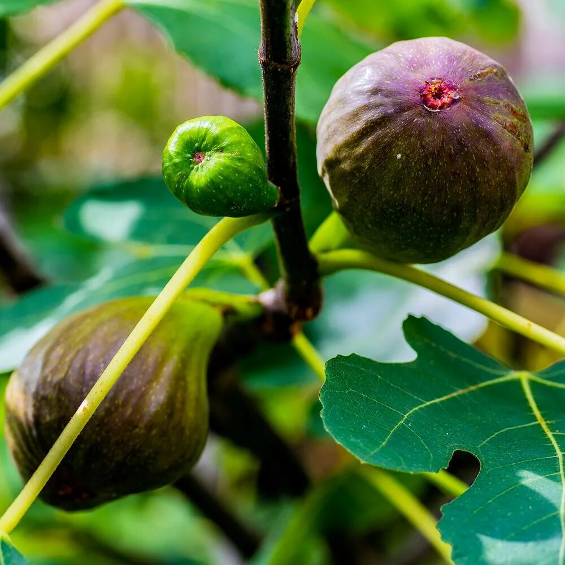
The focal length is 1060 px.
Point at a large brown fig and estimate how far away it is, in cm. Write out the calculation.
Position in the image: (424, 149)
Edges: (386, 257), (461, 44)
Apparent size = √((461 − 386)² + (257 − 44)²) = 226 px
True size ≈ 5.0 cm
Depth = focal length × true size ÷ apparent size = 1060 × 5.0 ÷ 226 = 23.5 cm
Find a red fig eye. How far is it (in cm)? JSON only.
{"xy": [438, 95], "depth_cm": 23.5}
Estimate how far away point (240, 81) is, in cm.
29.8
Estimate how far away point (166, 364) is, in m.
0.254
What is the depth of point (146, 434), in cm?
24.5
